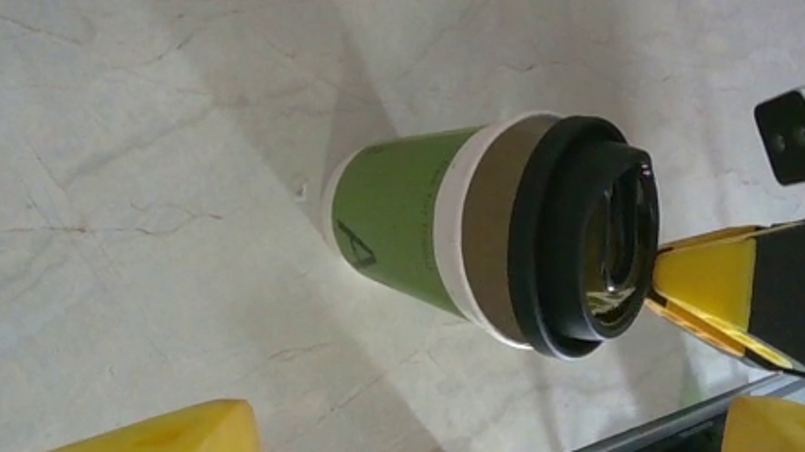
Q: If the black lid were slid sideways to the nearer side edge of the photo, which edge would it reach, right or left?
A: right
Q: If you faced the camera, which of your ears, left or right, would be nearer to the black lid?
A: left
